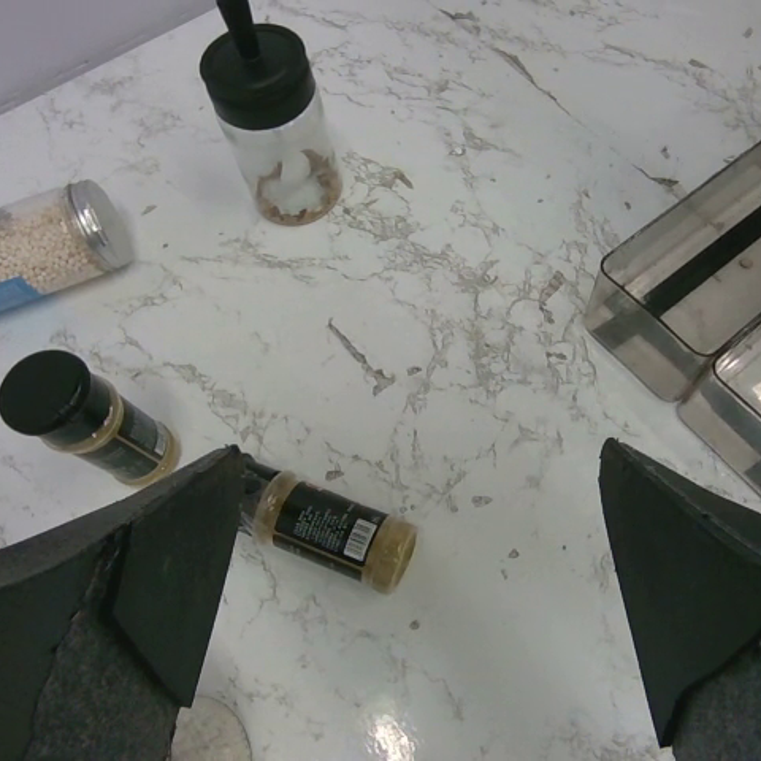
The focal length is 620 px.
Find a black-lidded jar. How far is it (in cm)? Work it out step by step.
Position in the image: (271, 129)
Opposite edges: (219, 125), (317, 92)
Size in pixels = √((317 - 219)² + (125 - 92)²) = 103 px
Physical size ≈ 6.1 cm
Distance from the camera = focal length × physical size / size in pixels = 620 × 6.1 / 103 = 36.7 cm
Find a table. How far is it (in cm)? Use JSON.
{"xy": [465, 333], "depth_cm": 39.2}
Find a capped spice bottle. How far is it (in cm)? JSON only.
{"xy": [76, 416], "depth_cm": 27.8}
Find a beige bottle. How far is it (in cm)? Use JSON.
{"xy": [5, 262], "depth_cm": 38.2}
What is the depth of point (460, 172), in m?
0.45
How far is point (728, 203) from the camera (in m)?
0.42
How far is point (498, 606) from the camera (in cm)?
32.4
